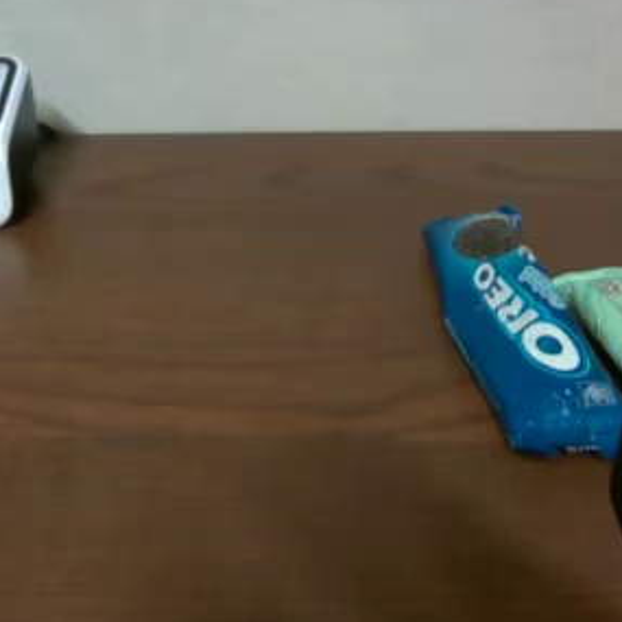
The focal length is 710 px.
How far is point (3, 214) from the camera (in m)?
0.481
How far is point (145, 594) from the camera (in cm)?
25.8
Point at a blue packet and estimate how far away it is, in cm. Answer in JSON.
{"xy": [559, 404], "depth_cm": 29.8}
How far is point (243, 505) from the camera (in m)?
0.290
